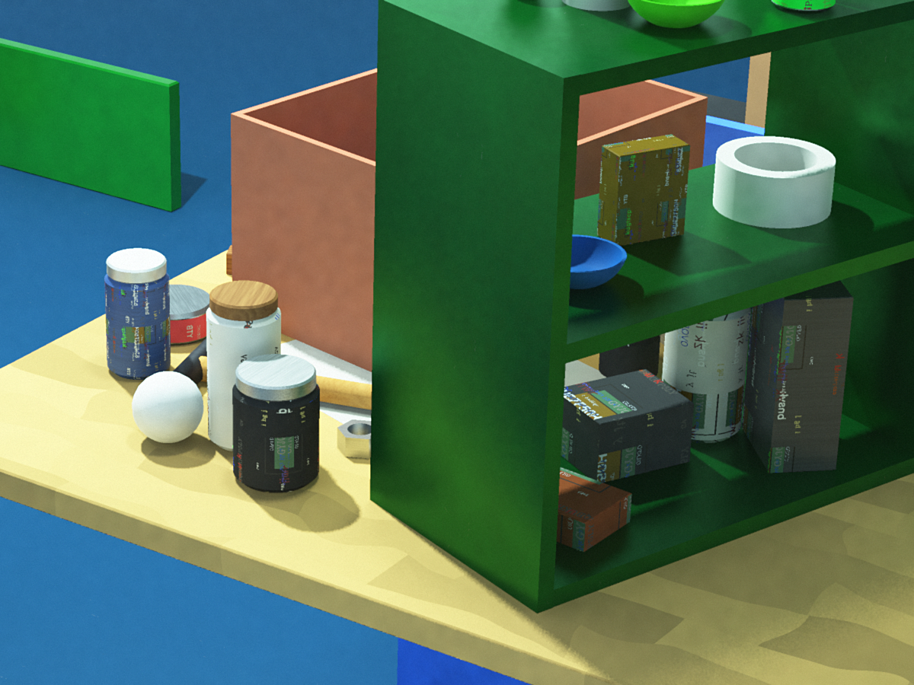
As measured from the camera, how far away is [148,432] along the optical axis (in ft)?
7.710

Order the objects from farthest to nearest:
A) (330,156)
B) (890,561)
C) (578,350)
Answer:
(330,156), (890,561), (578,350)

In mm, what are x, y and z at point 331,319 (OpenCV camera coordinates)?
(-126, -23, 2545)

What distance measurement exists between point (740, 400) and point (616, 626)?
0.352 meters

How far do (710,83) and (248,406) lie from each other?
404.8 cm

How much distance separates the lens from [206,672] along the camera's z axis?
3675mm

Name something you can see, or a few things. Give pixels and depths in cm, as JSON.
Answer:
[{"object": "box", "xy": [625, 426], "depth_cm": 227.7}, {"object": "jar", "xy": [137, 313], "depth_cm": 246.0}]

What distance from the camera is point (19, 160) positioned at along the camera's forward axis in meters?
5.471

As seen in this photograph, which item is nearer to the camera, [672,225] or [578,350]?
[578,350]

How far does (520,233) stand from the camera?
2005mm

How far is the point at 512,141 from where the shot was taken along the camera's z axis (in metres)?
1.985

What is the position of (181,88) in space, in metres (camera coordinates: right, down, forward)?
(-0.654, -0.603, 6.010)

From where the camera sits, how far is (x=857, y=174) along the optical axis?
2342mm

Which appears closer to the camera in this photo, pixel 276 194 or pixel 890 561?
pixel 890 561

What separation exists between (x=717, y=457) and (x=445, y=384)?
0.330 metres

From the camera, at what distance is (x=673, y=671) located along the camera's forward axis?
2035mm

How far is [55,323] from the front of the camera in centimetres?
477.0

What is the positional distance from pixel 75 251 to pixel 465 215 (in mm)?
3127
